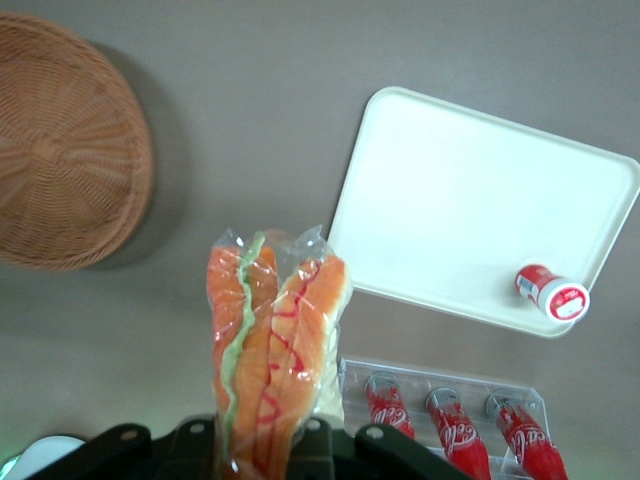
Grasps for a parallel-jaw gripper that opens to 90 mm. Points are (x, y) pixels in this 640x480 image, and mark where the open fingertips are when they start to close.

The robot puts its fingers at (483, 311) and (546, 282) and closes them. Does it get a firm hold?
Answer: No

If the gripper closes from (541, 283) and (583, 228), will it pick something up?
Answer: No

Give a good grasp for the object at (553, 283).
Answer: [[533, 316], [573, 271]]

